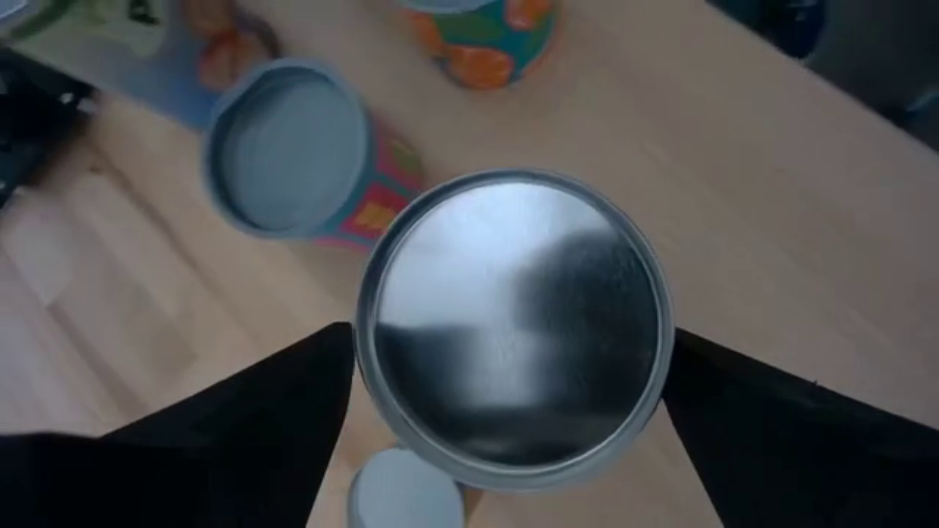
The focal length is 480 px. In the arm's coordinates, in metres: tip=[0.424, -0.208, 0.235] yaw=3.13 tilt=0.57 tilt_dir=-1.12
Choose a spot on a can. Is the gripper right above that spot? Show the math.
Can: pixel (314, 173)
Spot straight below the gripper: (517, 351)
Error right in the image ≈ -0.074 m
Error up in the image ≈ 0.059 m
Image right, in the arm's axes = (cos(yaw), sin(yaw)) = (cos(3.13), sin(3.13)) = (-1.000, 0.012)
Image up, in the arm's axes = (-sin(yaw), cos(yaw)) = (-0.012, -1.000)
Move = error right × image right + error up × image up = -0.074 × (-1.000, 0.012) + 0.059 × (-0.012, -1.000) = (0.073, -0.060) m
New position = tip + move = (0.424, -0.208) + (0.073, -0.060) = (0.497, -0.268) m
Length of the move = √(0.073² + (-0.060)²) = 0.094 m
Lined up (within 0.02 m)? 0.094 ≥ 0.02, so no
